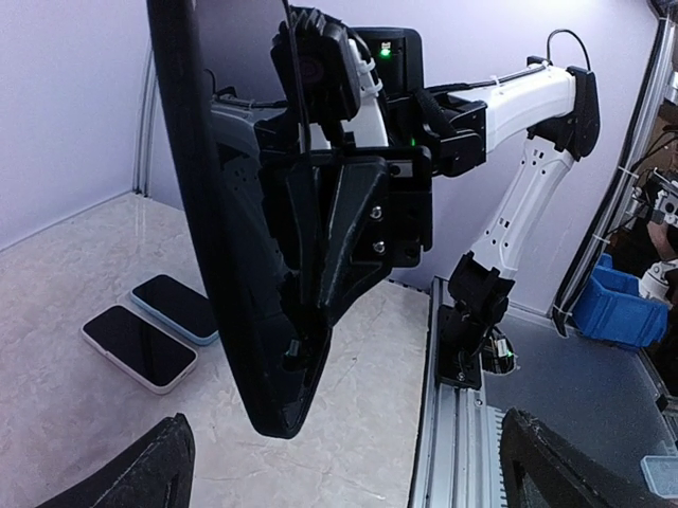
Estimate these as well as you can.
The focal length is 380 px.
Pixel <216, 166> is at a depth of 3 in.
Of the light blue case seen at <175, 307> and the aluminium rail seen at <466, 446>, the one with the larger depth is the light blue case.
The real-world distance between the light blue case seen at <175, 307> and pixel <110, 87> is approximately 20 in.
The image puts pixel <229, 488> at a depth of 11 in.
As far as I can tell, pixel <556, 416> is 18 in from the camera.
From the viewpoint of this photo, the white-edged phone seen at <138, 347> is 15 in away.
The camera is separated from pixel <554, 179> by 17 in.
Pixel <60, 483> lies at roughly 9 in from the camera.
